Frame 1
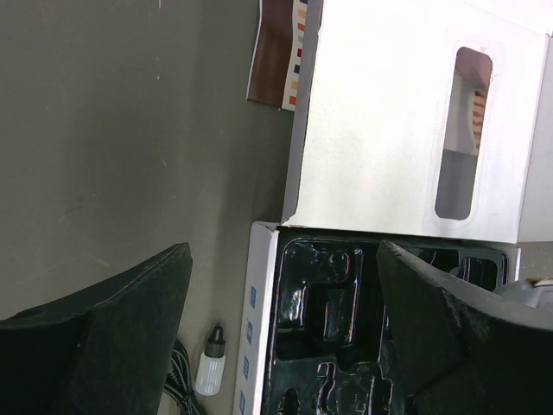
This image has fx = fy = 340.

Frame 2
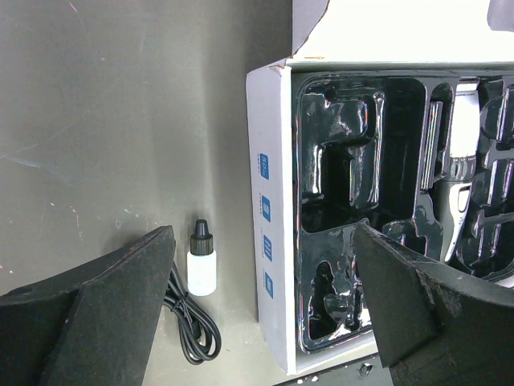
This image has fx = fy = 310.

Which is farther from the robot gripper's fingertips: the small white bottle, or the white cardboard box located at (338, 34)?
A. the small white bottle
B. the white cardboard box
B. the white cardboard box
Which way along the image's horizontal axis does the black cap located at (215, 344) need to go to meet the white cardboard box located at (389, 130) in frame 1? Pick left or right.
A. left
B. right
B. right
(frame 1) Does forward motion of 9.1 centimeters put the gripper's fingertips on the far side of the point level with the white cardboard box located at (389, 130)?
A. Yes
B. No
B. No
